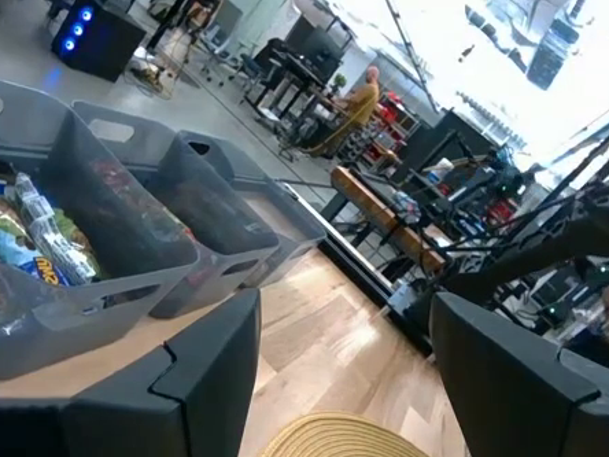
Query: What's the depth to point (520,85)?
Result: Looks like 422.1 centimeters.
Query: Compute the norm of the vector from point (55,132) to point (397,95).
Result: Approximately 441.7 centimeters.
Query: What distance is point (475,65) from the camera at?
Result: Estimated at 430.0 centimeters.
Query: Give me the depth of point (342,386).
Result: Approximately 48.1 centimeters.
